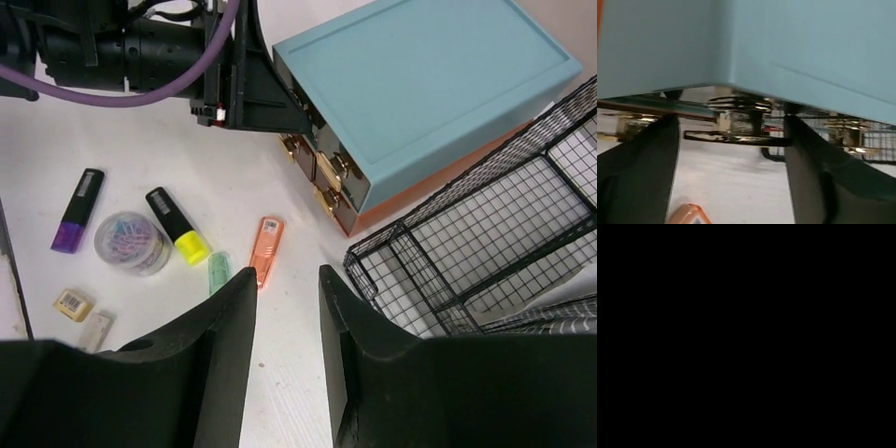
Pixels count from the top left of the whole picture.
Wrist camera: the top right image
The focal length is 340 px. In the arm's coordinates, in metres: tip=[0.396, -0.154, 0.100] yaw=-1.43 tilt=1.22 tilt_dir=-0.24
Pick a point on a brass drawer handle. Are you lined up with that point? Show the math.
Brass drawer handle: pixel (738, 125)
Where the gripper would land, going straight down: (727, 121)
Gap right in the image ≈ -0.017 m, after correcting for the viewing angle (in raw pixels, the point is right of the landing spot)
Gap up in the image ≈ -0.004 m
Image right, in the arm's axes = (cos(yaw), sin(yaw)) = (cos(-1.43), sin(-1.43)) = (0.140, -0.990)
Image up, in the arm's axes = (-sin(yaw), cos(yaw)) = (0.990, 0.140)
Move = gap right * image right + gap up * image up = -0.017 * (0.140, -0.990) + (-0.004) * (0.990, 0.140) = (-0.006, 0.016) m
New position = tip + move = (0.396, -0.154) + (-0.006, 0.016) = (0.390, -0.138) m
Length of the move = sqrt((-0.006)^2 + 0.016^2) = 0.017 m
Lined up (within 0.02 m)? 0.017 < 0.02, so yes
